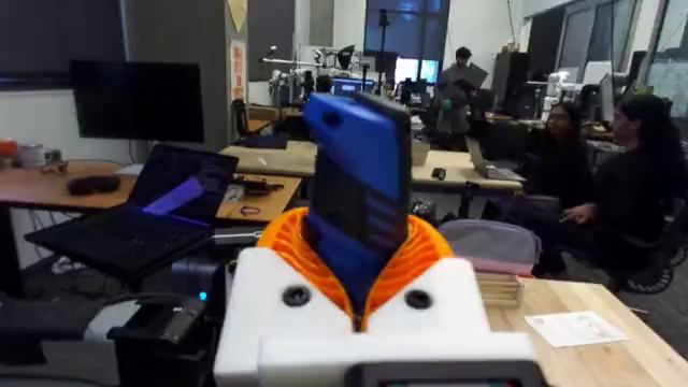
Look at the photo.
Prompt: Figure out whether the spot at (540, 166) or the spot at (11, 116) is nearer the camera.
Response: the spot at (11, 116)

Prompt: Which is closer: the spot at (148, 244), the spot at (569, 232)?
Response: the spot at (148, 244)

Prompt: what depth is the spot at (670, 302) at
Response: approx. 2.57 m

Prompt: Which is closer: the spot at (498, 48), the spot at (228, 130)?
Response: the spot at (228, 130)

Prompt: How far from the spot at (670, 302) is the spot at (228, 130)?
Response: approx. 3.33 m

